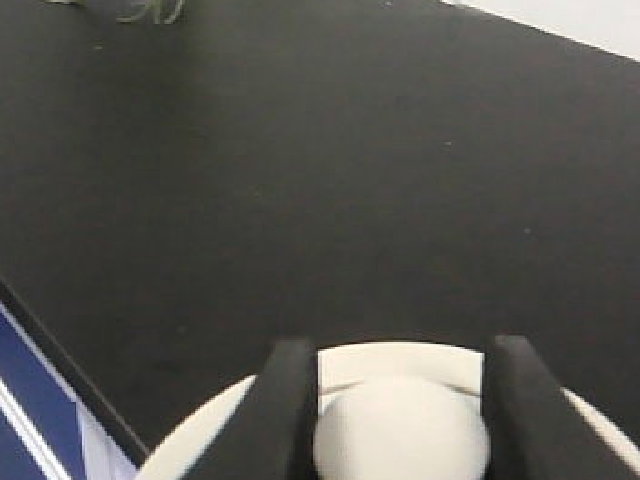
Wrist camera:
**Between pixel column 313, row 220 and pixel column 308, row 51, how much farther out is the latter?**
~346 millimeters

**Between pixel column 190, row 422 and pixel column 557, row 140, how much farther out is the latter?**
~681 millimeters

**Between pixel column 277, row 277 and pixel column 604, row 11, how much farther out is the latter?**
~406 millimeters

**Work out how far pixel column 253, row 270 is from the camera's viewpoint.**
~648 millimeters

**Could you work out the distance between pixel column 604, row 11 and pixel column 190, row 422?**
~1013 millimeters

